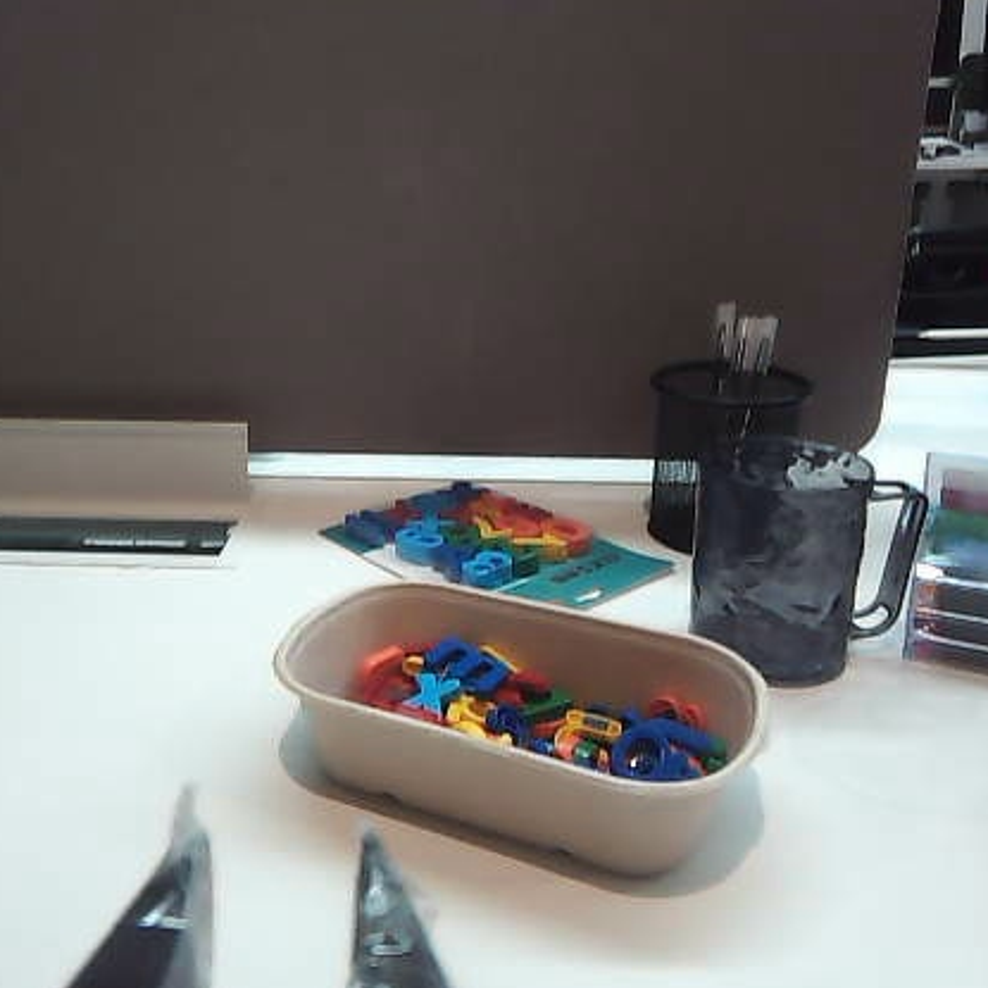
Q: From the jaws, how far left or right is the beige tray @ x=520, y=791? Answer in cm.
A: 5.4 centimetres right.
Q: Find the depth of the beige tray @ x=520, y=791. Answer in cm.
A: About 37.9 centimetres.
